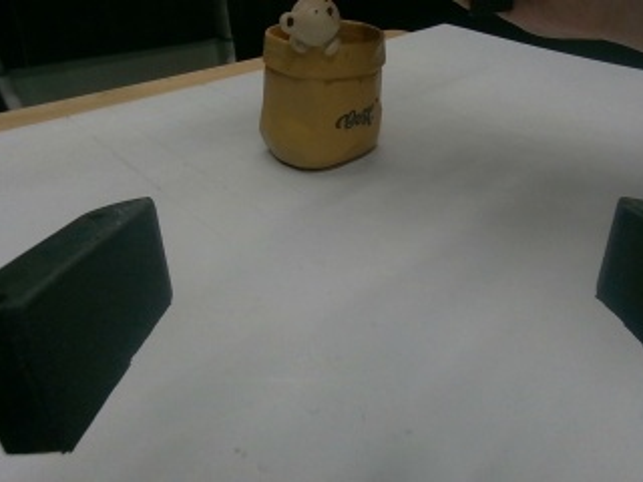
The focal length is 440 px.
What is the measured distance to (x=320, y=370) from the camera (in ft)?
0.55

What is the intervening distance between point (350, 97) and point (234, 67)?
0.26 m

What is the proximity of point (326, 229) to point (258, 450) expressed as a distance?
0.12 metres

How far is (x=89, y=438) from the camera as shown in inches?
5.96

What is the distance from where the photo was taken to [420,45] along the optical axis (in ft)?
1.81

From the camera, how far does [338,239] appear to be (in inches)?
9.22

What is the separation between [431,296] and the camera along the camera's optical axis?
7.84 inches

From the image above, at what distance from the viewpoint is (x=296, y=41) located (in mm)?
243

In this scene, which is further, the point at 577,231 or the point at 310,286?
the point at 577,231

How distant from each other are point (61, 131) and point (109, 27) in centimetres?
141.4

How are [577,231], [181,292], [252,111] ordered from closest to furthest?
[181,292] < [577,231] < [252,111]

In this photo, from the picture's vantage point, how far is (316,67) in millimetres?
252

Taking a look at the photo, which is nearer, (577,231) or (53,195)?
(577,231)

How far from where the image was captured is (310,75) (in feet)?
0.84

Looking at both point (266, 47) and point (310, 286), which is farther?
point (266, 47)

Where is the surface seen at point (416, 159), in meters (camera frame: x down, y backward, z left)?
(-0.058, -0.306, -0.068)

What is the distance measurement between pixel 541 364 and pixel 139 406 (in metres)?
0.15

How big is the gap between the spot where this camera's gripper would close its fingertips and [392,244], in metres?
0.13

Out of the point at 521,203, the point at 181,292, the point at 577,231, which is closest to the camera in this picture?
the point at 181,292

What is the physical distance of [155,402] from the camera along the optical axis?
0.16 m

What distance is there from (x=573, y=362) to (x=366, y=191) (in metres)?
0.15

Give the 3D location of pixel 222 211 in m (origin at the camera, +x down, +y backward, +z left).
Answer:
(-0.017, -0.256, 0.056)

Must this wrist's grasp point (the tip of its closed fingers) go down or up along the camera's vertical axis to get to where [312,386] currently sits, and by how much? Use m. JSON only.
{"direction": "down", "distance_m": 0.059}

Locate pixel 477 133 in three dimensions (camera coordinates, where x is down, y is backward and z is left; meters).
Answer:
(-0.087, -0.341, -0.126)

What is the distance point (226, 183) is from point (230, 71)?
245 millimetres

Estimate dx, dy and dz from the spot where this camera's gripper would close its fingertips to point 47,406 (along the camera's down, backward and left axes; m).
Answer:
(0.027, 0.046, 0.051)

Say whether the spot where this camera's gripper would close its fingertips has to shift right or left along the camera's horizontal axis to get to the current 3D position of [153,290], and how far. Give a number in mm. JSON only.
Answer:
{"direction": "left", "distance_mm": 47}
